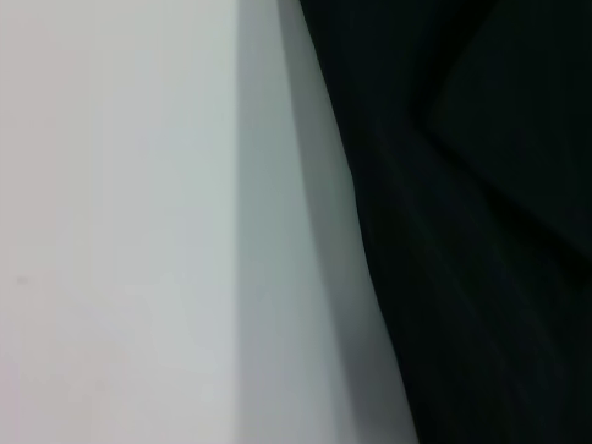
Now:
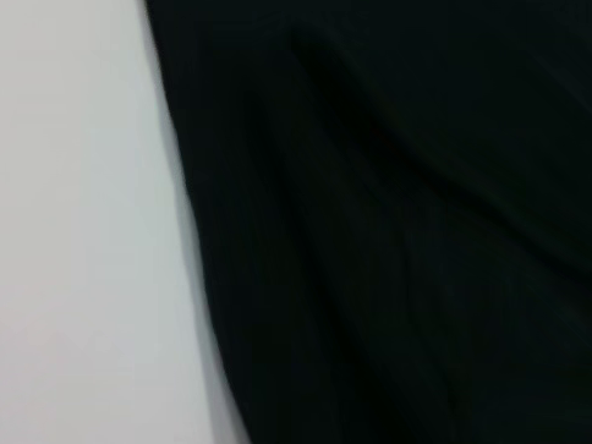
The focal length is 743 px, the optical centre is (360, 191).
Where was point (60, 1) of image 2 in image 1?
out of view
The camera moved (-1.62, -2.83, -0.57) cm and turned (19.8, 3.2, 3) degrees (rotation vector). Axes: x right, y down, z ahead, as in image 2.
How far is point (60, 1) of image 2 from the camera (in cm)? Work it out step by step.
Same point in image 1: out of view, so can't triangulate
Depth by eye ≈ 25.2 cm
